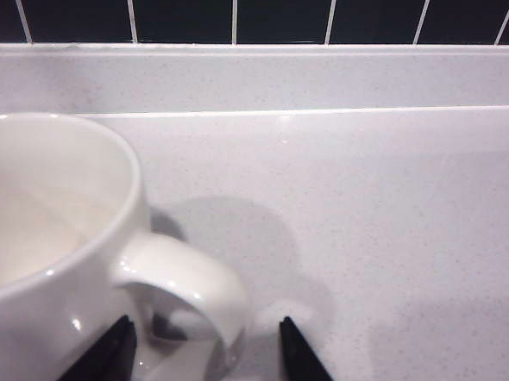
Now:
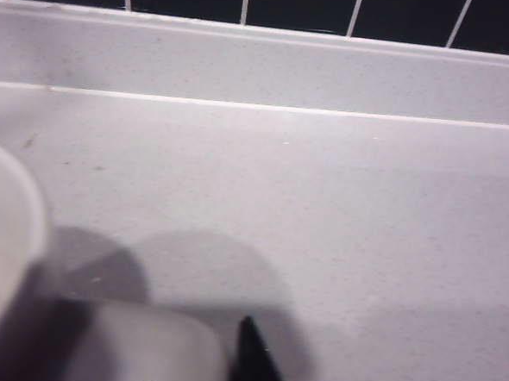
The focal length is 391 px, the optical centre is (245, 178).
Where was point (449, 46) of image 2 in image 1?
[415, 42]
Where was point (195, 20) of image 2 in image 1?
[193, 45]
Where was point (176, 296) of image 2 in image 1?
hidden
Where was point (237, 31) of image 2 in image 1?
[230, 50]
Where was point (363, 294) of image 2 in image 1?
[359, 255]
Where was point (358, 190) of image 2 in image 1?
[349, 174]
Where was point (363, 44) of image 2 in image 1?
[340, 49]
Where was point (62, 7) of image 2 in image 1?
[79, 46]
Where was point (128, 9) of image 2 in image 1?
[135, 41]
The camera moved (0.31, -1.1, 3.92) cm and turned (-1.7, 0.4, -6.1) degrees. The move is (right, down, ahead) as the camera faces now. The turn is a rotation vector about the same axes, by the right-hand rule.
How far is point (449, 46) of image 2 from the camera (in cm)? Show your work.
In image 1: (415, 42)
Lens distortion: small
Without the rotation = (415, 42) rotated by (1.7, -0.4, 6.1) degrees = (428, 48)
Parallax in x = 428 - 449 = -21 px
Pixels from centre = 428 - 245 = 183 px
Depth = (focal length * move right - pixels from centre * move ahead) / parallax = (391 * 0.31 - 183 * 3.92) / (-21) = (121.21 - 717.36) / (-21) = -596.15 / (-21) = 28.4 cm
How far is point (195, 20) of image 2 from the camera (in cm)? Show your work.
In image 1: (193, 45)
Lens distortion: small
Without the rotation = (193, 45) rotated by (1.7, -0.4, 6.1) degrees = (205, 27)
Parallax in x = 205 - 195 = 10 px
Pixels from centre = 205 - 245 = -40 px
Depth = (focal length * move right - pixels from centre * move ahead) / parallax = (391 * 0.31 - (-40) * 3.92) / 10 = (121.21 - (-156.8)) / 10 = 278.01 / 10 = 27.8 cm
